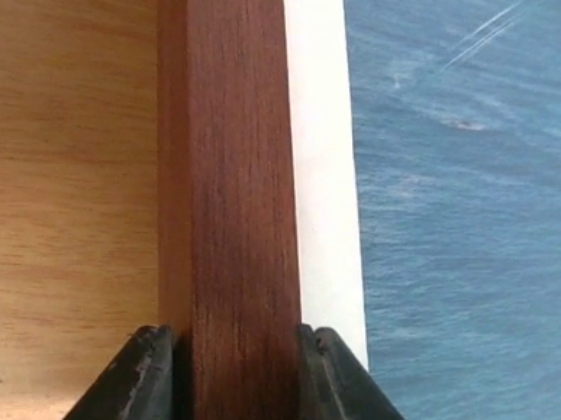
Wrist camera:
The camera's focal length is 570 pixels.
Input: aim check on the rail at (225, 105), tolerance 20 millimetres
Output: Nope
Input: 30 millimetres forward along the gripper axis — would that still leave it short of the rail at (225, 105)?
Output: Nope
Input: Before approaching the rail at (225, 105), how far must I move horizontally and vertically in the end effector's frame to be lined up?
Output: Left: 2 millimetres, up: 40 millimetres
